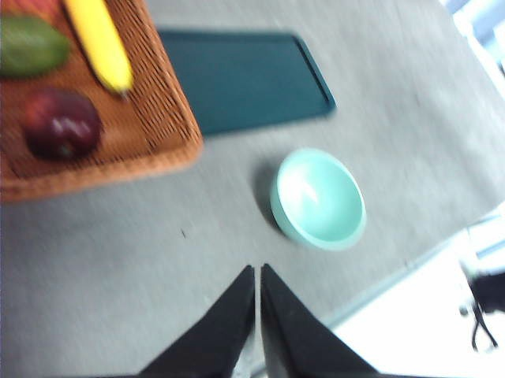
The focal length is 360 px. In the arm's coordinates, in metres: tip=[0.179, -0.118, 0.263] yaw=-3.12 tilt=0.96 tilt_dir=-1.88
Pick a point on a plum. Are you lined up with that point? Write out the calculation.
Plum: pixel (61, 124)
Going straight down, the gripper lands at: (145, 351)
Offset right in the picture ~ -0.105 m
Offset up in the picture ~ 0.162 m
Picture right, in the arm's axes = (cos(yaw), sin(yaw)) = (cos(-3.12), sin(-3.12)) = (-1.000, -0.022)
Picture up, in the arm's axes = (-sin(yaw), cos(yaw)) = (0.022, -1.000)
Move = offset right * picture right + offset up * picture up = -0.105 * (-1.000, -0.022) + 0.162 * (0.022, -1.000) = (0.109, -0.160) m
Goal = tip + move = (0.179, -0.118) + (0.109, -0.160) = (0.288, -0.278) m
Length of the move = sqrt(0.109**2 + (-0.160)**2) = 0.194 m
Lined up (within 0.02 m)? 0.194 >= 0.02, so no
